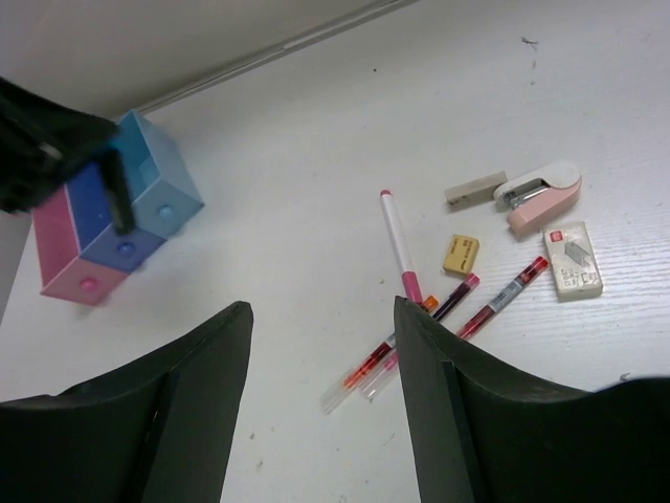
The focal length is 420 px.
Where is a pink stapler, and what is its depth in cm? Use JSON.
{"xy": [542, 193], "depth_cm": 33.1}
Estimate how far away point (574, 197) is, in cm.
32.9
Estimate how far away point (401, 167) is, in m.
0.429
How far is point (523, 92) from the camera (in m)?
0.395
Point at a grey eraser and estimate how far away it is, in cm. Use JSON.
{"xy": [477, 191], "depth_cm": 36.2}
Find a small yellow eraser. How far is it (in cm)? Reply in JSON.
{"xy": [464, 246], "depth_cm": 35.8}
